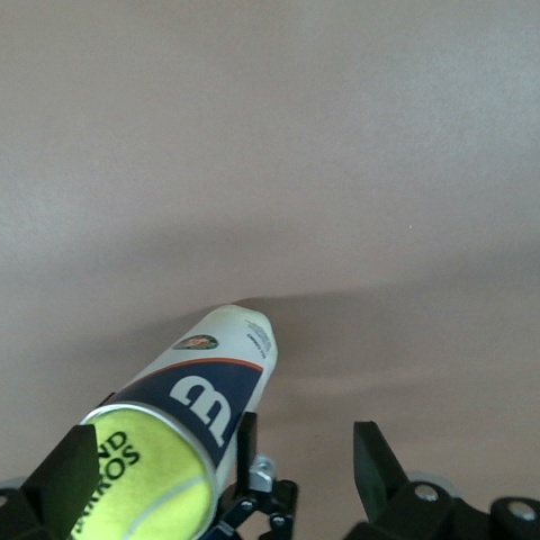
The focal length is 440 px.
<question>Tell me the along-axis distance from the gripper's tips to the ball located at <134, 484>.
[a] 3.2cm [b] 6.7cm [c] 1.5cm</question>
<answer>c</answer>
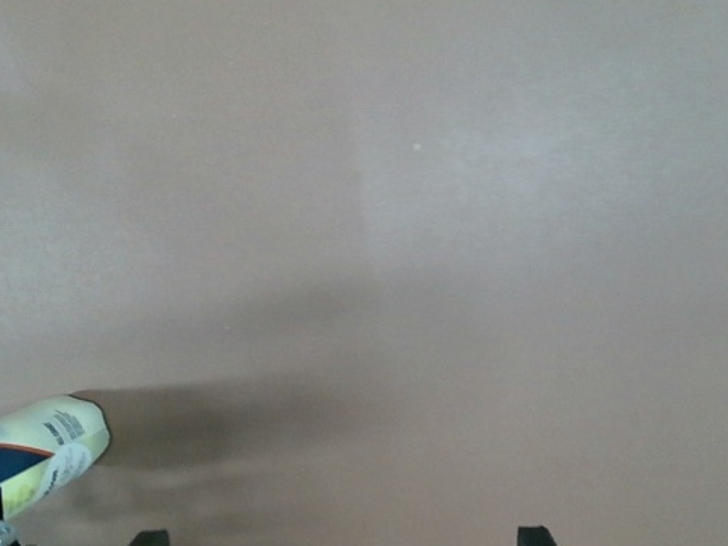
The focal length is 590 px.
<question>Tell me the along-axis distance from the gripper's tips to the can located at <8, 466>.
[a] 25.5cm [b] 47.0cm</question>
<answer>a</answer>
